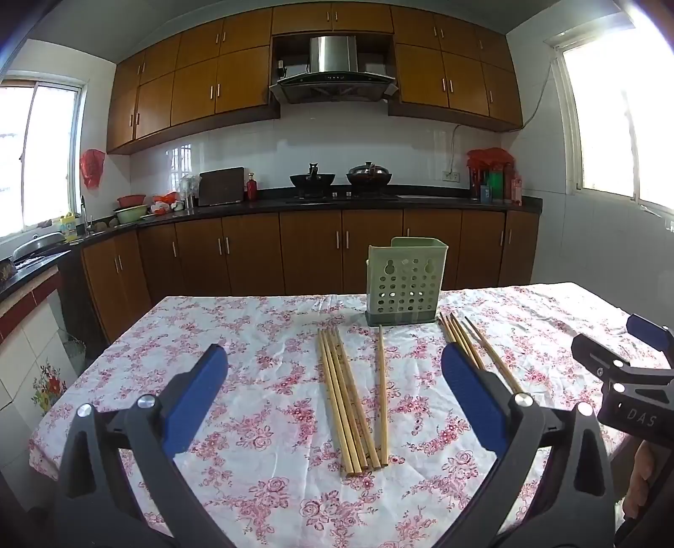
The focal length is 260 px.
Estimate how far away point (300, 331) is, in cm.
43.2
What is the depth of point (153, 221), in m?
1.491
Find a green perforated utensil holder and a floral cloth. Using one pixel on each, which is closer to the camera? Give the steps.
Green perforated utensil holder: at (405, 283), depth ≈ 41.6 cm
Floral cloth: at (253, 380), depth ≈ 30.9 cm
Compare the depths: 30.9 < 41.6
Answer: floral cloth
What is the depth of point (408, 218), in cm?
151.5
